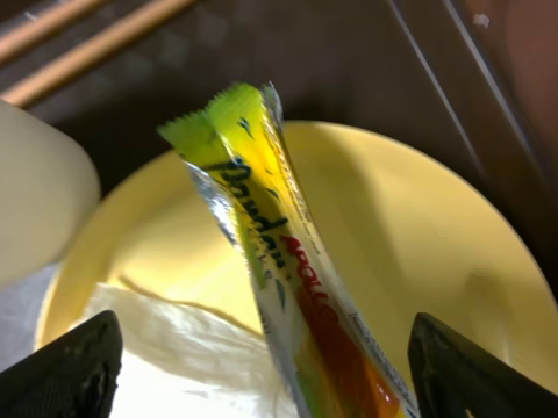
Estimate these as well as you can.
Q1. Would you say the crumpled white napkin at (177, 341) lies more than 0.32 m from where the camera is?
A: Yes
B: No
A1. B: No

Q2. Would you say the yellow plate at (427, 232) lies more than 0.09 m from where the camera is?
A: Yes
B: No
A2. A: Yes

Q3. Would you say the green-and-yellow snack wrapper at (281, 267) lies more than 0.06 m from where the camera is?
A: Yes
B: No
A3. A: Yes

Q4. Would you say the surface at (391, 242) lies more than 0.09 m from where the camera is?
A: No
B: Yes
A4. B: Yes

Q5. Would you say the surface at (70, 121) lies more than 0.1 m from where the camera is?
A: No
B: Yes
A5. B: Yes

